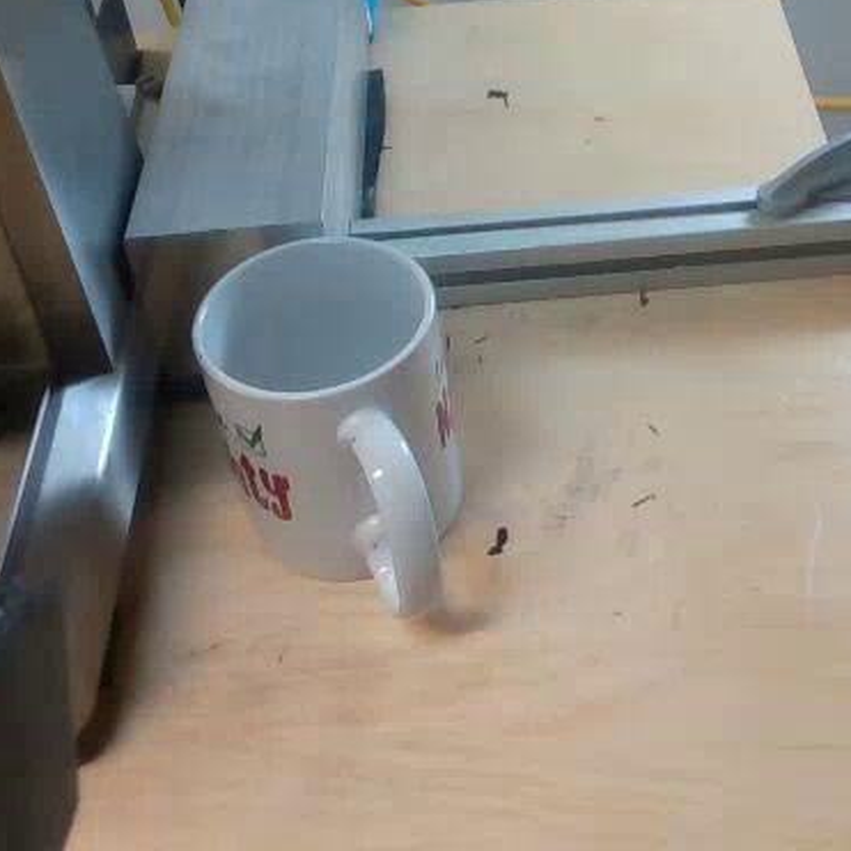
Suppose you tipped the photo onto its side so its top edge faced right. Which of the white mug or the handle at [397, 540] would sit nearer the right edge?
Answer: the white mug
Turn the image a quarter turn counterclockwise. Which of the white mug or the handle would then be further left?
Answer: the white mug
